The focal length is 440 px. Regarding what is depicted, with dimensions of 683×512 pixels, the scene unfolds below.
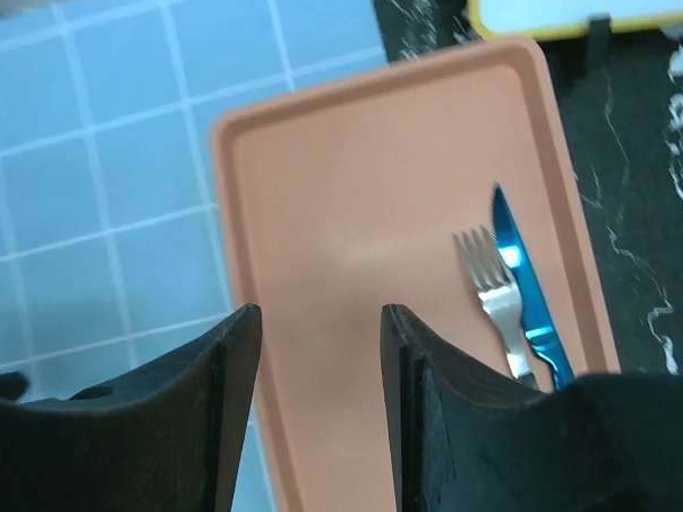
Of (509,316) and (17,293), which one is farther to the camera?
(17,293)

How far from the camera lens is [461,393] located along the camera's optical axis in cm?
7.0

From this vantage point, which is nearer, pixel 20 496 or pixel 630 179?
pixel 20 496

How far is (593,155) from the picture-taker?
1.017ft

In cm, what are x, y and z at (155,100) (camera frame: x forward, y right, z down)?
(34.2, -14.4, -12.0)

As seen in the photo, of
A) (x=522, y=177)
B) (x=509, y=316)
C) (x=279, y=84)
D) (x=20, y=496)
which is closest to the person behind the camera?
(x=20, y=496)

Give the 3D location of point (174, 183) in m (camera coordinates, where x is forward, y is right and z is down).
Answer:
(0.337, -0.127, -0.055)

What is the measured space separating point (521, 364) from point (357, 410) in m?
0.117

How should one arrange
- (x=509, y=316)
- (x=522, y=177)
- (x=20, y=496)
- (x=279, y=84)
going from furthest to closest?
(x=279, y=84) → (x=522, y=177) → (x=509, y=316) → (x=20, y=496)

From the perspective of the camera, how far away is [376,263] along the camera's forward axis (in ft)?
1.048

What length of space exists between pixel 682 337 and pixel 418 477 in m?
0.302

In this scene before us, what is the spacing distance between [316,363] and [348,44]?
237mm

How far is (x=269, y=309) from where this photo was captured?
0.325 m

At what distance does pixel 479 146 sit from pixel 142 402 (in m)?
0.293

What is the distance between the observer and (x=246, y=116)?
31.4 centimetres

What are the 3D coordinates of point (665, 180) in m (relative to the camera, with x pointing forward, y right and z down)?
(0.304, 0.226, -0.053)

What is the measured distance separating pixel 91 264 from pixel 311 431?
21.1 centimetres

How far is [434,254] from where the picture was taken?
313mm

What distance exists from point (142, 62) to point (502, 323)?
0.330m

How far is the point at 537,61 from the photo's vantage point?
286 millimetres

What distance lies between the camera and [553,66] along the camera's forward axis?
31.6cm

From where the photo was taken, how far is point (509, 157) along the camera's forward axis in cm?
30.7

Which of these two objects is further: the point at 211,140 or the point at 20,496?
the point at 211,140
